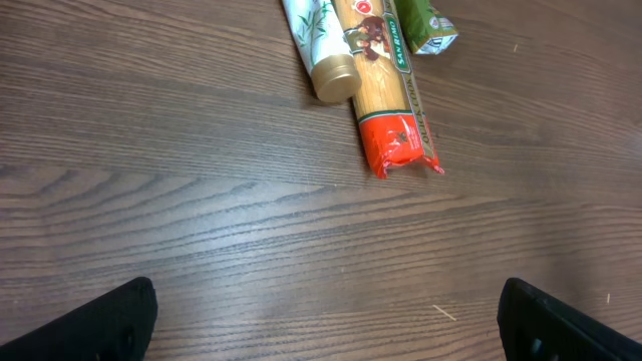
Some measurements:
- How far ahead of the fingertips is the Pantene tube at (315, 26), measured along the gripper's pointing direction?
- 11.7 inches
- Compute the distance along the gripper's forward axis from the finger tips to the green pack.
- 14.0 inches
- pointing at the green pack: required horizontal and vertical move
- 5.1 inches to the right, then 2.4 inches up
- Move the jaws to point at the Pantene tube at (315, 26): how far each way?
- 0.3 inches to the left, then 2.7 inches up
